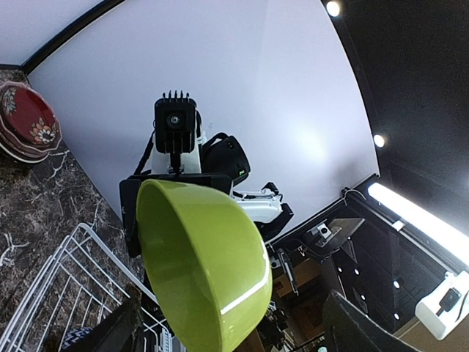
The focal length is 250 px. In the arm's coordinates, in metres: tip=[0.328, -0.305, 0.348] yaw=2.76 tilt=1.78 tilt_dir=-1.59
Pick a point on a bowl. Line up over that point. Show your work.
Bowl: at (206, 257)
Going straight down, the gripper lands at: (234, 310)
Offset right in the picture ≈ -0.025 m
Offset up in the picture ≈ 0.002 m
Picture right, in the arm's axes = (cos(yaw), sin(yaw)) = (cos(2.76), sin(2.76)) = (-0.928, 0.372)
Picture up, in the arm's axes = (-sin(yaw), cos(yaw)) = (-0.372, -0.928)
Move = offset right × picture right + offset up × picture up = -0.025 × (-0.928, 0.372) + 0.002 × (-0.372, -0.928) = (0.022, -0.011) m
New position = tip + move = (0.328, -0.305) + (0.022, -0.011) = (0.350, -0.316) m
Length of the move = √(0.022² + (-0.011)²) = 0.025 m
Lined up already (within 0.02 m)? 0.025 ≥ 0.02, so no
